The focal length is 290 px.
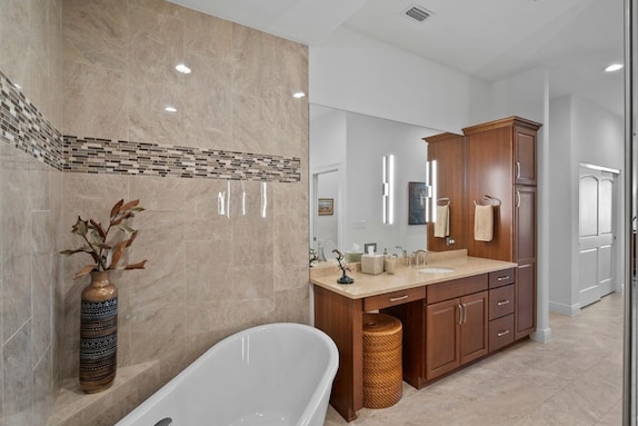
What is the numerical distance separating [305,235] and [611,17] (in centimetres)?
296

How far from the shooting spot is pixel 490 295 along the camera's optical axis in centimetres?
262

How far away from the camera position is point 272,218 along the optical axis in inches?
86.1

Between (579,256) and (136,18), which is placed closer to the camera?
(136,18)

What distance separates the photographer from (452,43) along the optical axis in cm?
271

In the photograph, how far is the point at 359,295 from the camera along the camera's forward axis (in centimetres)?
185

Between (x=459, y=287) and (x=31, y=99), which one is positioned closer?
(x=31, y=99)

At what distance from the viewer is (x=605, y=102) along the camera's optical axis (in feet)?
9.56

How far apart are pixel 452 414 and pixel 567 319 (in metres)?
2.64

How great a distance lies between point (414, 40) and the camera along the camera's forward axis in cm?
267

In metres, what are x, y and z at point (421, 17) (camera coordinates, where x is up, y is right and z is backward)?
(1.57, 0.83, -2.35)

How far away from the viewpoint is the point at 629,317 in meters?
0.72

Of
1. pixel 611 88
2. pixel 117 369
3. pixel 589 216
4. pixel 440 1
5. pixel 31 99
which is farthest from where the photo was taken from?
pixel 589 216

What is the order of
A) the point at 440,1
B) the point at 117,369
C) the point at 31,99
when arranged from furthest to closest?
1. the point at 440,1
2. the point at 117,369
3. the point at 31,99

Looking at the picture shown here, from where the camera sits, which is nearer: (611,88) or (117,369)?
(117,369)

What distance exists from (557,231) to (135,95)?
454 centimetres

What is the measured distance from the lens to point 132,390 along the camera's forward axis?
1.64 meters

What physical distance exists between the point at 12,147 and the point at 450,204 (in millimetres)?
3321

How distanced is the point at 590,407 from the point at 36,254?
3317mm

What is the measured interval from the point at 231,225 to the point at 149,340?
0.84 metres

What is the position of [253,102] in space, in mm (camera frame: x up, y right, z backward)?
(780, -456, -2113)

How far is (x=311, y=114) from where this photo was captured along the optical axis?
2.34 meters

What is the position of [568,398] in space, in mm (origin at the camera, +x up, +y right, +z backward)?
(-1342, 1807, -2053)
